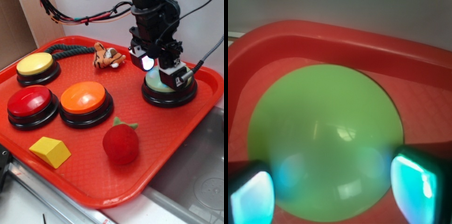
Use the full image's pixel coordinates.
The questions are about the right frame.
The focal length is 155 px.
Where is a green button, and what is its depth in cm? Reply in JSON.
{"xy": [324, 140], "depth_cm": 6.5}
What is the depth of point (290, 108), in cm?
6.6
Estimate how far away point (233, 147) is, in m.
0.099
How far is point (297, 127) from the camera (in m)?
0.065
